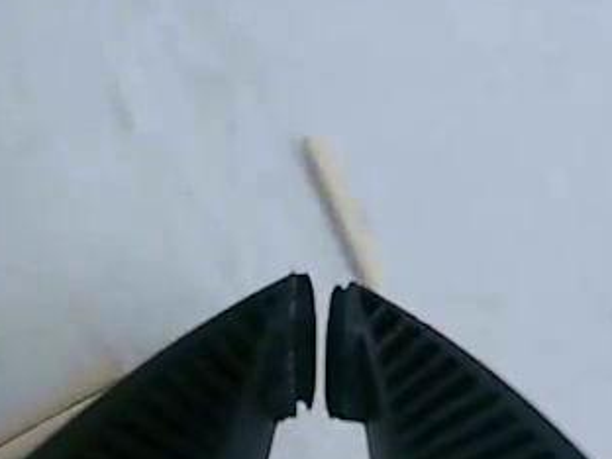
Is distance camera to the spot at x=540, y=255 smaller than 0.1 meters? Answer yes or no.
No.
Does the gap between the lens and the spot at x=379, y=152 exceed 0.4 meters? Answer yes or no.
No.
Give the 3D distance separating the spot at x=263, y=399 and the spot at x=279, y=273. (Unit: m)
0.093 meters.
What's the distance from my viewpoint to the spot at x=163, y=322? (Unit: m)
0.217 meters.
